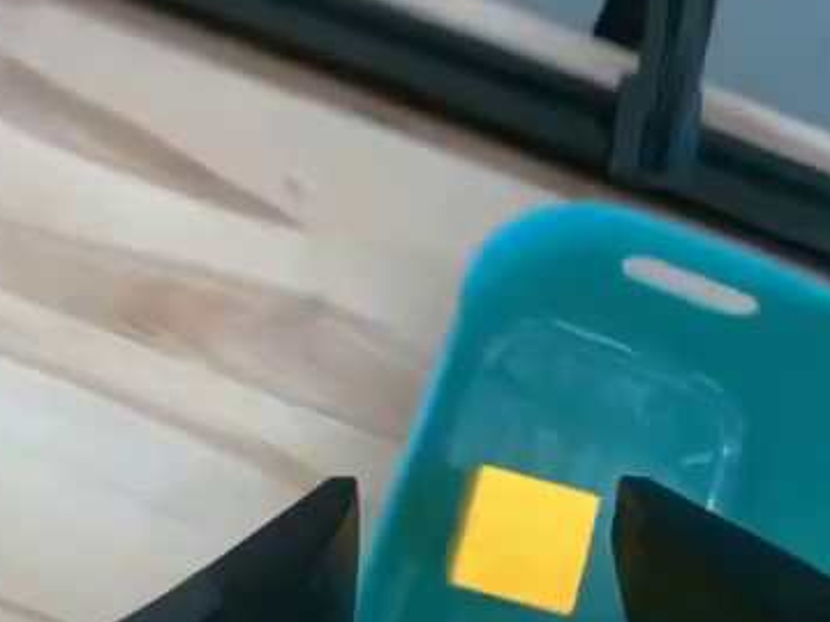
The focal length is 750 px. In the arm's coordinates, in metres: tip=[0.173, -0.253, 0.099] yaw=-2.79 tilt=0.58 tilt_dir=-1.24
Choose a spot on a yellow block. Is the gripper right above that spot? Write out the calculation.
Yellow block: pixel (519, 553)
Where the gripper would land: (460, 529)
Error right in the picture ~ 0.014 m
Error up in the picture ~ -0.005 m
Picture right, in the arm's axes = (cos(yaw), sin(yaw)) = (cos(-2.79), sin(-2.79)) = (-0.939, -0.344)
Picture up, in the arm's axes = (-sin(yaw), cos(yaw)) = (0.344, -0.939)
Move = error right * picture right + error up * picture up = 0.014 * (-0.939, -0.344) + (-0.005) * (0.344, -0.939) = (-0.015, 0.000) m
Goal = tip + move = (0.173, -0.253) + (-0.015, 0.000) = (0.158, -0.253) m
Distance to move = sqrt((-0.015)**2 + 0.000**2) = 0.015 m
Lined up (within 0.02 m)? 0.015 < 0.02, so yes
